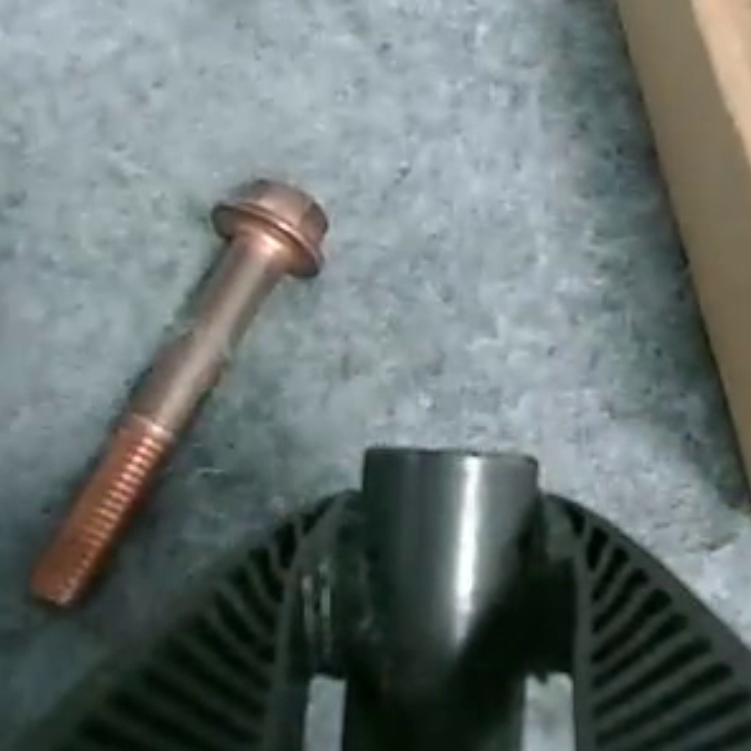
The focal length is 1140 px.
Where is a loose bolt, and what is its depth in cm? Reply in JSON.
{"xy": [178, 389], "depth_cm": 17.6}
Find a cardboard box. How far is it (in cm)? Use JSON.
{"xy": [693, 153], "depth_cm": 19.3}
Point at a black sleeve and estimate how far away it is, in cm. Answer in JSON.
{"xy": [422, 671], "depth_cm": 10.9}
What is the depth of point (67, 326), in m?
0.19
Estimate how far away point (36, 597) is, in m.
0.17
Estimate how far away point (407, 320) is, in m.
0.19
